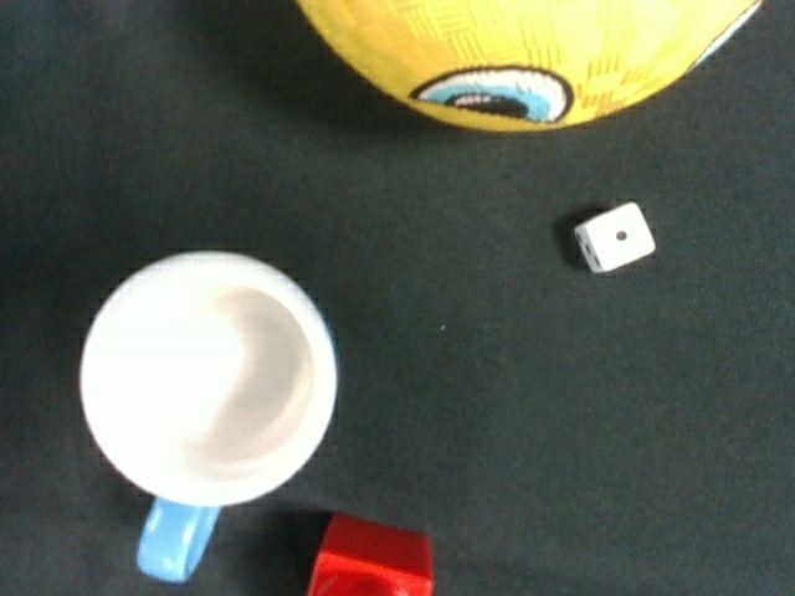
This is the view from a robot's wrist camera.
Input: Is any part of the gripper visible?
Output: No, it isn't in view
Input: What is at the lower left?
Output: A white cup with a blue handle
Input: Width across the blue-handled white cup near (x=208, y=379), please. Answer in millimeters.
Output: ~61 millimetres
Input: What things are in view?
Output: A white cup with a blue handle, a white die, a red block-like object and a rounded yellow object with a cartoon eye, on a dark surface.
